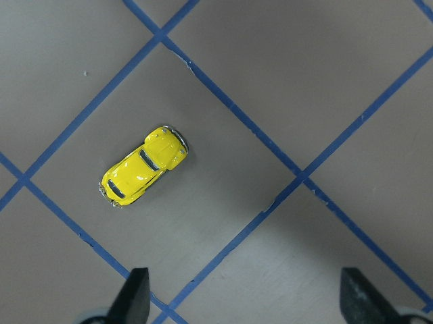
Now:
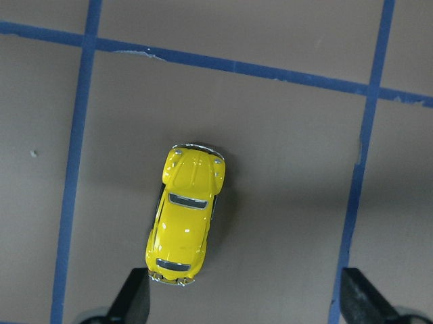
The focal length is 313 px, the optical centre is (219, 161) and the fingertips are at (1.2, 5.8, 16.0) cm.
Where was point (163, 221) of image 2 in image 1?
[127, 161]
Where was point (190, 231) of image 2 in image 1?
[139, 177]
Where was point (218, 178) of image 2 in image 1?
[175, 161]
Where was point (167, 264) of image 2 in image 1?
[114, 187]
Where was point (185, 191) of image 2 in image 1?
[151, 154]
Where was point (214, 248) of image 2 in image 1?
[147, 199]
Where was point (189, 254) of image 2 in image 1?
[128, 189]
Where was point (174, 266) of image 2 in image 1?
[117, 191]
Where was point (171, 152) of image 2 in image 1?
[160, 128]
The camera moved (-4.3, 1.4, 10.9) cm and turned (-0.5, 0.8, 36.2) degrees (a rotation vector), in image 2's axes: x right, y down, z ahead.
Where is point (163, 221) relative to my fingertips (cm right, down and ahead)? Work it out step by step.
Same point in image 1: (127, 161)
Lens distortion: small
Without the rotation = (127, 161) rotated by (0.5, -0.8, -36.2) degrees = (140, 214)
Disparity in x = 140 - 163 = -23 px
Pixels from centre = 140 - 219 = -79 px
Depth = (focal length * move right - pixels from centre * move ahead) / disparity = (313 * (-4.3) - (-79) * 10.9) / (-23) = (-1345.9 - (-861.1)) / (-23) = -484.8 / (-23) = 21.1 cm
Right of the camera = (x - centre x) * depth / focal length = (163 - 219) * 21.1 / 313 = -3.8 cm
Down from the camera = (y - centre y) * depth / focal length = (221 - 161) * 21.1 / 313 = 4.0 cm
Offset = (right, down, depth) - fingertips = (-3.8, 4.0, 21.1) - (1.2, 5.8, 16.0) = (-5.0, -1.8, 5.1) cm
Between the fingers? no
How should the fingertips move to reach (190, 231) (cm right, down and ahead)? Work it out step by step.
Same point in image 1: (139, 177)
Lens distortion: small
Without the rotation = (139, 177) rotated by (0.5, -0.8, -36.2) degrees = (159, 220)
Disparity in x = 159 - 190 = -31 px
Pixels from centre = 159 - 219 = -60 px
Depth = (focal length * move right - pixels from centre * move ahead) / disparity = (313 * (-4.3) - (-60) * 10.9) / (-31) = (-1345.9 - (-654)) / (-31) = -691.9 / (-31) = 22.3 cm
Right of the camera = (x - centre x) * depth / focal length = (190 - 219) * 22.3 / 313 = -2.1 cm
Down from the camera = (y - centre y) * depth / focal length = (231 - 161) * 22.3 / 313 = 5.0 cm
Offset = (right, down, depth) - fingertips = (-2.1, 5.0, 22.3) - (1.2, 5.8, 16.0) = (-3.3, -0.8, 6.3) cm
Between the fingers? no
